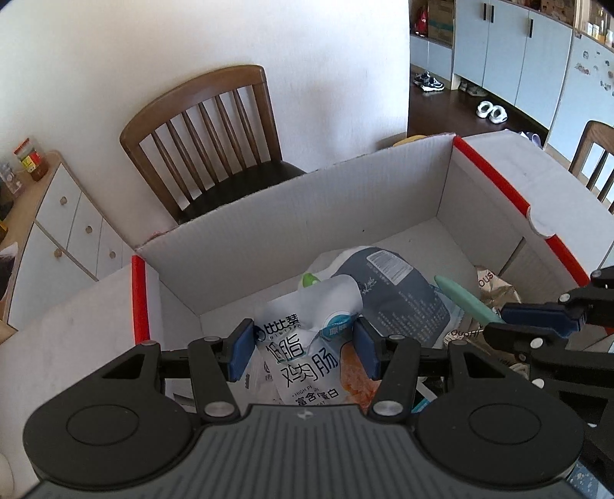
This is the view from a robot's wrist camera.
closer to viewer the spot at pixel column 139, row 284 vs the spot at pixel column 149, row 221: the spot at pixel column 139, row 284
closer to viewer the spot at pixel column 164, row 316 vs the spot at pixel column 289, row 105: the spot at pixel column 164, row 316
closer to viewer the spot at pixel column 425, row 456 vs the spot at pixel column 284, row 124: the spot at pixel column 425, row 456
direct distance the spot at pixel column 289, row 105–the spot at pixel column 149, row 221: 67.3cm
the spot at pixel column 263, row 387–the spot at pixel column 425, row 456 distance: 16.2cm
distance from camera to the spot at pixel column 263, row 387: 18.6cm
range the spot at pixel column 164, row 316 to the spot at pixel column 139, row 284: 3.1cm
